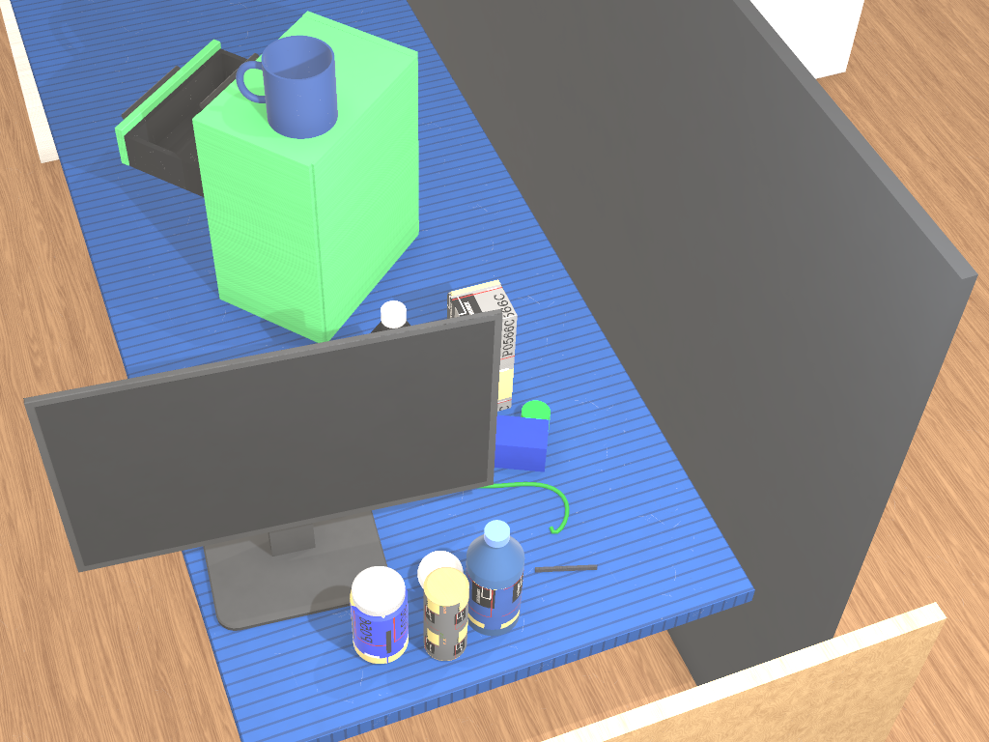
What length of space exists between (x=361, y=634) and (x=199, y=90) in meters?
0.879

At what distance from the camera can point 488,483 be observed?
1889 millimetres

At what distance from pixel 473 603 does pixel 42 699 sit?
1085 millimetres

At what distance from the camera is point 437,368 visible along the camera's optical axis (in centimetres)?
169.0

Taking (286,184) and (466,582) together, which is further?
(286,184)

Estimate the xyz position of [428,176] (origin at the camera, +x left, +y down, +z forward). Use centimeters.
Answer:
(10.5, -31.0, 238.2)

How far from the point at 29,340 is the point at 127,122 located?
1.122 meters

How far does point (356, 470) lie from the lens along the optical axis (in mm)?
1790

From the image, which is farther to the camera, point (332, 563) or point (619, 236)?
point (619, 236)

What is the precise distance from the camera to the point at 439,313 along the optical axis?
7.182 feet

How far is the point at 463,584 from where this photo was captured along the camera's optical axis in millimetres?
1731

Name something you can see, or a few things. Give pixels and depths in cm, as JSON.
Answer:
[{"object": "monitor", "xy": [274, 459], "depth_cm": 173.0}, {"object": "block", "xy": [521, 443], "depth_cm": 197.3}]

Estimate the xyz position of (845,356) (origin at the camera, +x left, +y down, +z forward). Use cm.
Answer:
(-42.3, -1.7, 179.8)

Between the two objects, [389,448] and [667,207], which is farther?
[667,207]

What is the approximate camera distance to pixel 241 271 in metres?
2.115

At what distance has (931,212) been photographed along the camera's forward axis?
340.9 centimetres

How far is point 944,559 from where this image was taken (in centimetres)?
278.9

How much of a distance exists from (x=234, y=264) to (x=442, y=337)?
567 millimetres
